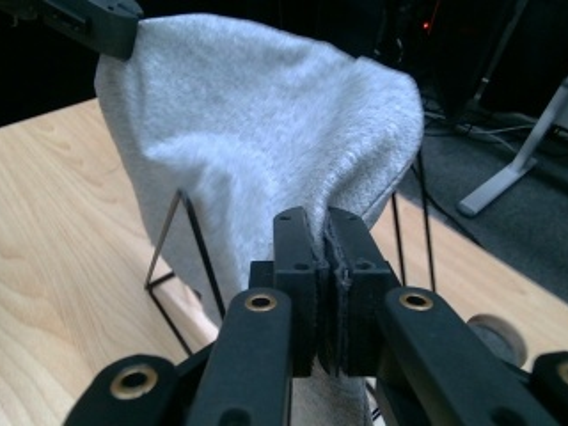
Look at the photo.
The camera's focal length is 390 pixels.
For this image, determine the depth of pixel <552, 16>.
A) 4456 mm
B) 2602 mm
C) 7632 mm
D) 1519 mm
D) 1519 mm
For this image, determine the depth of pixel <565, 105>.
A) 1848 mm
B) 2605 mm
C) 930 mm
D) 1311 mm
D) 1311 mm
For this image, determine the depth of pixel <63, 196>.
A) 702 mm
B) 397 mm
B) 397 mm
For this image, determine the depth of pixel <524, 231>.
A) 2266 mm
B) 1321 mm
B) 1321 mm
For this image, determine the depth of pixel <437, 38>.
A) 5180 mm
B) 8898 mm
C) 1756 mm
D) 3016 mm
C) 1756 mm
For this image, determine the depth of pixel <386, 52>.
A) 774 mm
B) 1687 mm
B) 1687 mm
